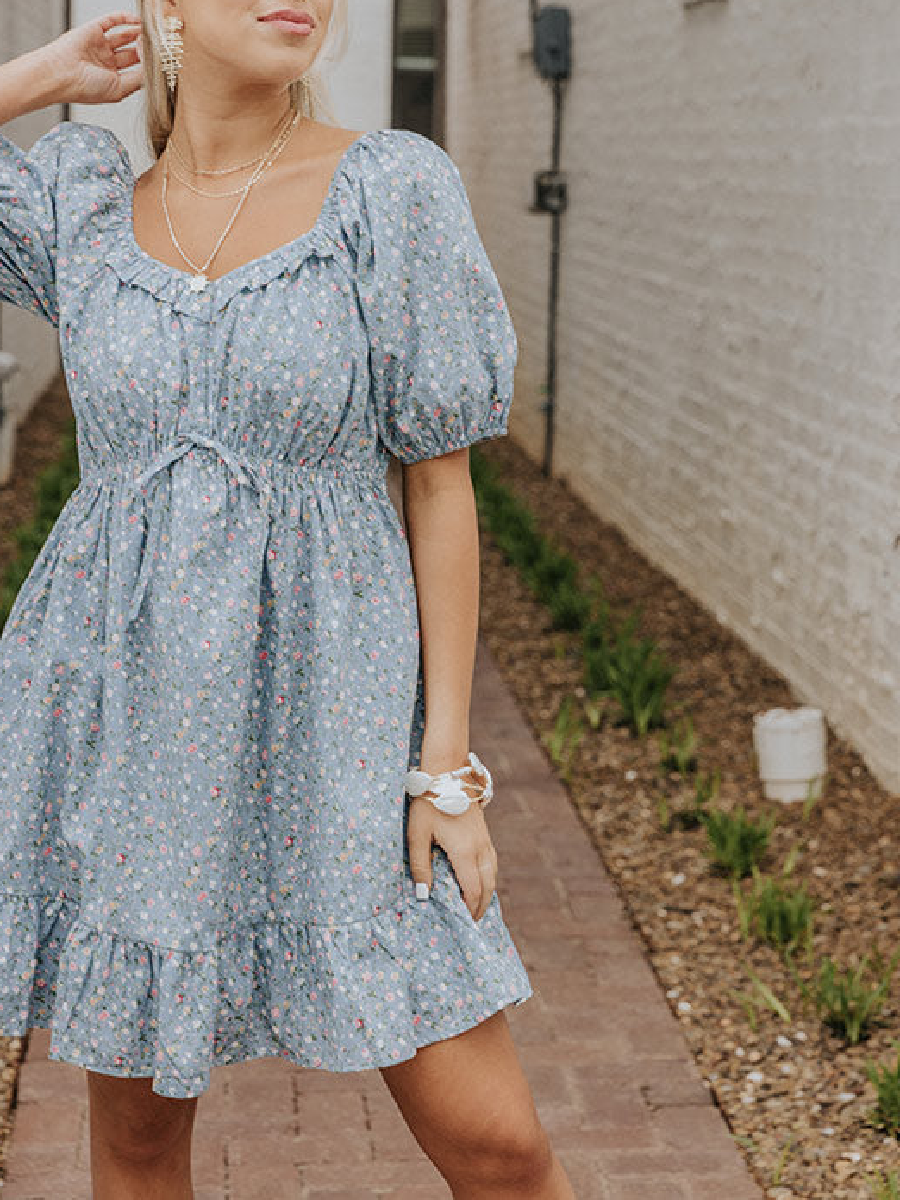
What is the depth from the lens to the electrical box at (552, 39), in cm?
970.3
